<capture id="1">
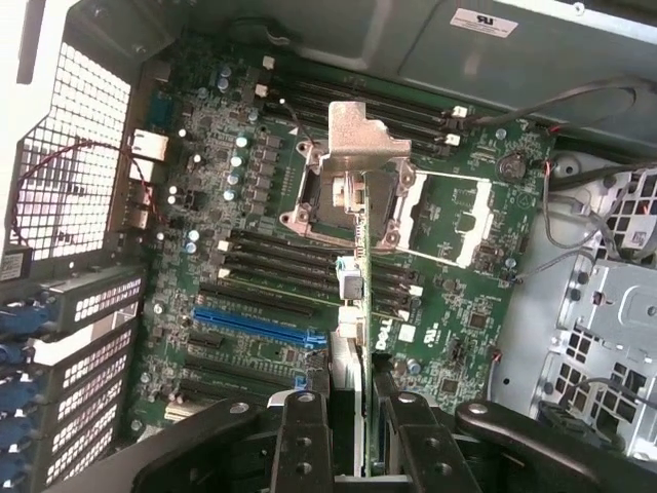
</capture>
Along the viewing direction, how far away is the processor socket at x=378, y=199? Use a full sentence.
The estimated depth of the processor socket at x=378, y=199 from the camera is 31.2 centimetres.
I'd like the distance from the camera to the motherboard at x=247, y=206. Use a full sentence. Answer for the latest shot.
From where the picture was taken, the motherboard at x=247, y=206 is about 31.0 centimetres away.
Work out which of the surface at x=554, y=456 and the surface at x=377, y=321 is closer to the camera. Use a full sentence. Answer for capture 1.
Of the surface at x=554, y=456 and the surface at x=377, y=321, the shallower in depth is the surface at x=554, y=456.
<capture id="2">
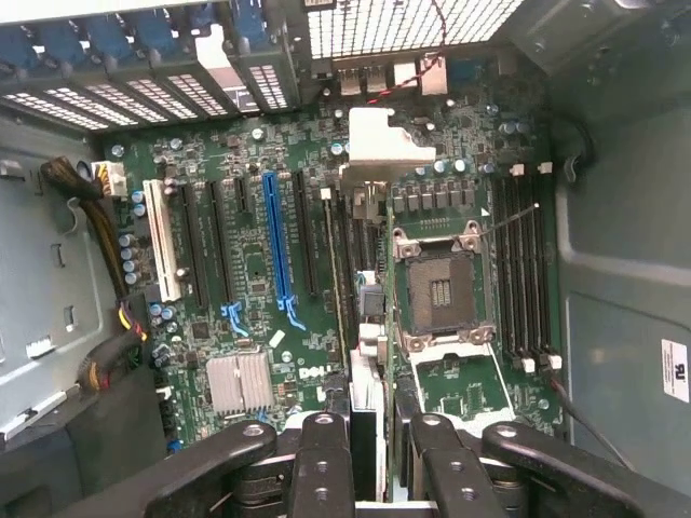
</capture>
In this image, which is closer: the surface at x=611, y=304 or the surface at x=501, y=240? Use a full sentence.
Between the surface at x=611, y=304 and the surface at x=501, y=240, the lens is nearest to the surface at x=611, y=304.
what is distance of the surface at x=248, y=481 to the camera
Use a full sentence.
The photo places the surface at x=248, y=481 at a depth of 9.6 centimetres.
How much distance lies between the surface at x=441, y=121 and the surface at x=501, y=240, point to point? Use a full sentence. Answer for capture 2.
The real-world distance between the surface at x=441, y=121 and the surface at x=501, y=240 is approximately 9.8 centimetres.
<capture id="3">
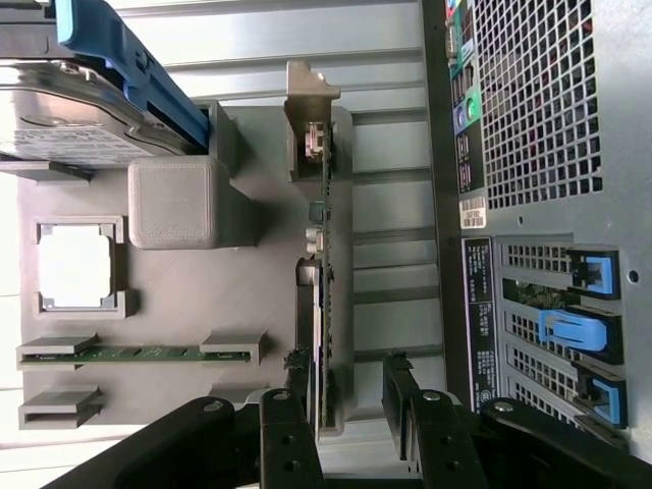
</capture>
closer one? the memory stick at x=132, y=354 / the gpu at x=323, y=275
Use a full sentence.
Depth-wise, of the memory stick at x=132, y=354 and the gpu at x=323, y=275, the nearer is the gpu.
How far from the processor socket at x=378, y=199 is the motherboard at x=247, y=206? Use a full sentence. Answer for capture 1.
Between the motherboard at x=247, y=206 and the processor socket at x=378, y=199, the distance is 10.0 centimetres.
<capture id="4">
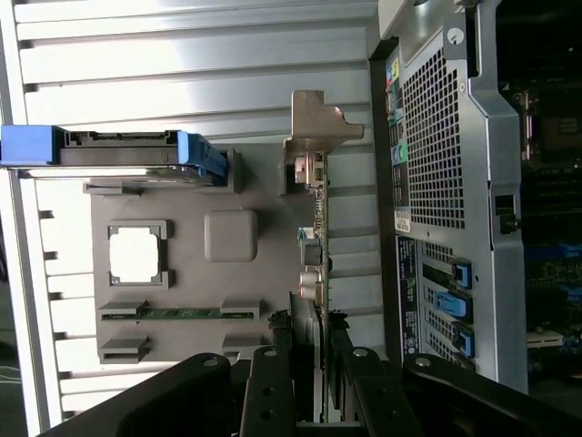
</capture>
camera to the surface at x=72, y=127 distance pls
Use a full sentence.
Seen from the camera, the surface at x=72, y=127 lies at a depth of 34.1 centimetres.
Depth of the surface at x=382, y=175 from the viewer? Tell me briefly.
The camera depth at the surface at x=382, y=175 is 32.8 centimetres.
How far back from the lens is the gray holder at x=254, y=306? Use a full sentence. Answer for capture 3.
Measured from the camera, the gray holder at x=254, y=306 is 26.4 centimetres away.
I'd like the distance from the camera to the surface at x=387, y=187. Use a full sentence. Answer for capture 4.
The camera is separated from the surface at x=387, y=187 by 32.9 centimetres.
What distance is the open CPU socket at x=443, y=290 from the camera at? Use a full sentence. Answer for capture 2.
From the lens, the open CPU socket at x=443, y=290 is about 31.8 centimetres away.
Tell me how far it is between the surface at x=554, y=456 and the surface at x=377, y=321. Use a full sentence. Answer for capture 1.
The distance separating the surface at x=554, y=456 and the surface at x=377, y=321 is roughly 24.2 centimetres.
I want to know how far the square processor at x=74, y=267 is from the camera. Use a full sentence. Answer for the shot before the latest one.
The camera is separated from the square processor at x=74, y=267 by 24.5 centimetres.
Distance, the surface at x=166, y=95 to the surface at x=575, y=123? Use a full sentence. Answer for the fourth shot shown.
The Euclidean distance from the surface at x=166, y=95 to the surface at x=575, y=123 measures 38.1 centimetres.
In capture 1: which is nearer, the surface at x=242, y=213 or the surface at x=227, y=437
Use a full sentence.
Of the surface at x=227, y=437 and the surface at x=242, y=213, the one nearer the lens is the surface at x=227, y=437.
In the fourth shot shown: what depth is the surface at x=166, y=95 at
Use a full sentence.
The surface at x=166, y=95 has a depth from the camera of 33.9 centimetres.
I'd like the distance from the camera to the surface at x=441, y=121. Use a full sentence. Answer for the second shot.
The distance from the camera to the surface at x=441, y=121 is 30.7 centimetres.
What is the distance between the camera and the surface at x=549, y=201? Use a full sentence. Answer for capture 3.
The surface at x=549, y=201 has a depth from the camera of 15.6 centimetres.
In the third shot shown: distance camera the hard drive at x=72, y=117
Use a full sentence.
The range from the camera to the hard drive at x=72, y=117 is 14.7 centimetres.
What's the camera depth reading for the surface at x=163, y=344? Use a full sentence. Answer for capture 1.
The distance between the lens and the surface at x=163, y=344 is 32.3 centimetres.
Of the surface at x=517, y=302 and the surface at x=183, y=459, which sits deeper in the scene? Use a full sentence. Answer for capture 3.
From the camera's viewpoint, the farther of the surface at x=517, y=302 and the surface at x=183, y=459 is the surface at x=517, y=302.
